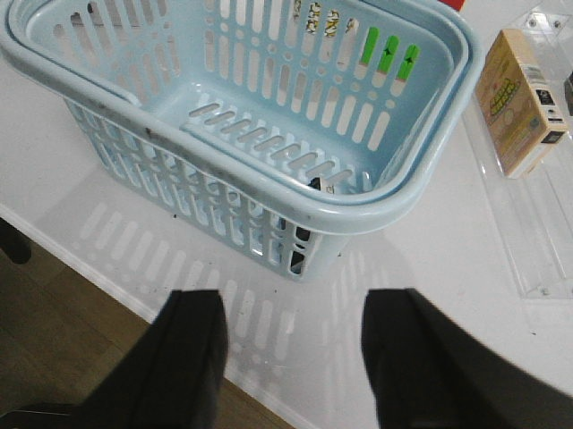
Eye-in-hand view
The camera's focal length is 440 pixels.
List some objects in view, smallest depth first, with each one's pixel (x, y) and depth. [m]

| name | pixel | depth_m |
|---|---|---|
| small cardboard box | [524, 121] | 0.466 |
| clear plastic tray | [533, 213] | 0.483 |
| light blue plastic basket | [285, 131] | 0.501 |

